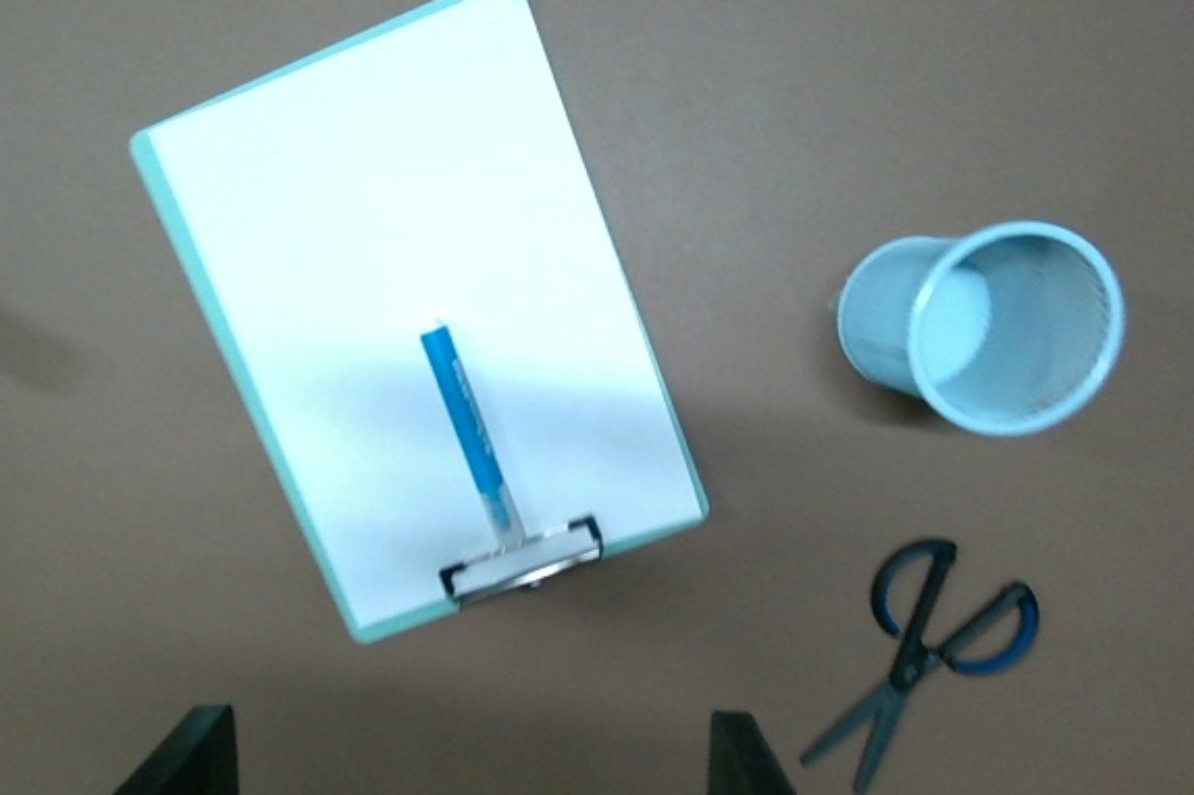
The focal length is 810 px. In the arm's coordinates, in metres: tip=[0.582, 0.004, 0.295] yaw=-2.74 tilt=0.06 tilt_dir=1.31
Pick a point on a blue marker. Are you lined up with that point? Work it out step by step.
Blue marker: pixel (452, 381)
Spot straight below the gripper: (527, 461)
Offset right in the picture ≈ -0.039 m
Offset up in the picture ≈ 0.046 m
Picture right, in the arm's axes = (cos(yaw), sin(yaw)) = (cos(-2.74), sin(-2.74)) = (-0.920, -0.391)
Picture up, in the arm's axes = (-sin(yaw), cos(yaw)) = (0.391, -0.920)
Move = offset right * picture right + offset up * picture up = -0.039 * (-0.920, -0.391) + 0.046 * (0.391, -0.920) = (0.054, -0.027) m
Target = tip + move = (0.582, 0.004) + (0.054, -0.027) = (0.636, -0.023) m
Distance to move = sqrt(0.054^2 + (-0.027)^2) = 0.060 m
Lined up (within 0.02 m)? 0.060 >= 0.02, so no
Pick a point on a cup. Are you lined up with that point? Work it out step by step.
Cup: pixel (997, 321)
Spot straight below the gripper: (527, 461)
Offset right in the picture ≈ 0.245 m
Offset up in the picture ≈ 0.075 m
Picture right, in the arm's axes = (cos(yaw), sin(yaw)) = (cos(-2.74), sin(-2.74)) = (-0.920, -0.391)
Picture up, in the arm's axes = (-sin(yaw), cos(yaw)) = (0.391, -0.920)
Move = offset right * picture right + offset up * picture up = 0.245 * (-0.920, -0.391) + 0.075 * (0.391, -0.920) = (-0.196, -0.165) m
Target = tip + move = (0.582, 0.004) + (-0.196, -0.165) = (0.386, -0.161) m
Distance to move = sqrt((-0.196)^2 + (-0.165)^2) = 0.256 m
Lined up (within 0.02 m)? 0.256 >= 0.02, so no
